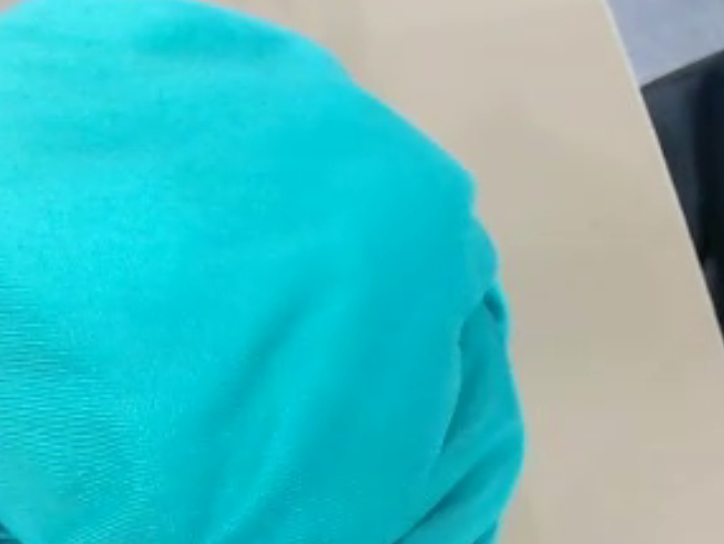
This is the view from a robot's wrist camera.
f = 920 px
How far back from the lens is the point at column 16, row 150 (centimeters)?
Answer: Approx. 11.5cm
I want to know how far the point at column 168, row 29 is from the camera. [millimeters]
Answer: Approx. 129mm
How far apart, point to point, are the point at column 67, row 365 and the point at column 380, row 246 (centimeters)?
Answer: Approx. 4.6cm
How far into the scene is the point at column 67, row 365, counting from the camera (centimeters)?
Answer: Approx. 10.8cm
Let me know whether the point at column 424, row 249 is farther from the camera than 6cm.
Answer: Yes
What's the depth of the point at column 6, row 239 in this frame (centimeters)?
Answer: Approx. 11.1cm
